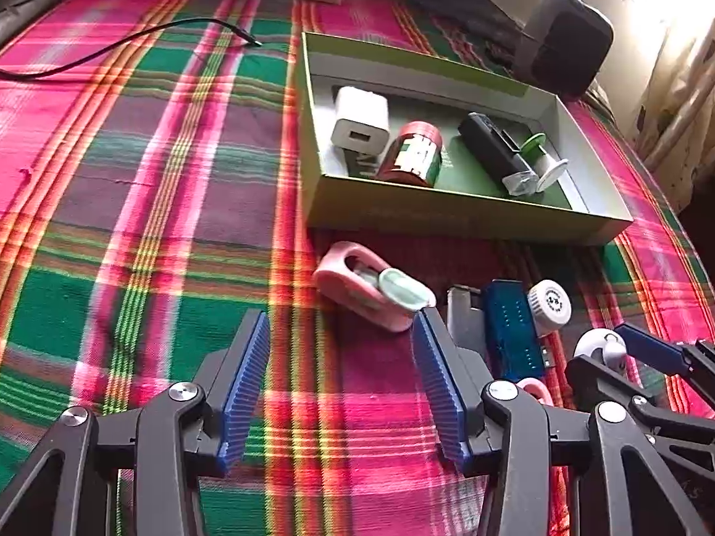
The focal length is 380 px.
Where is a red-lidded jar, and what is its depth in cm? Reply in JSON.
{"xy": [413, 160], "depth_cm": 18.5}
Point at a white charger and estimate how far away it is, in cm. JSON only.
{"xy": [358, 129], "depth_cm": 21.5}
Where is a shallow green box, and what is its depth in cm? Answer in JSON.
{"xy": [437, 79], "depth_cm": 28.6}
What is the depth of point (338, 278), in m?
0.151
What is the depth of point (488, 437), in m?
0.066
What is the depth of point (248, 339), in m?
0.099
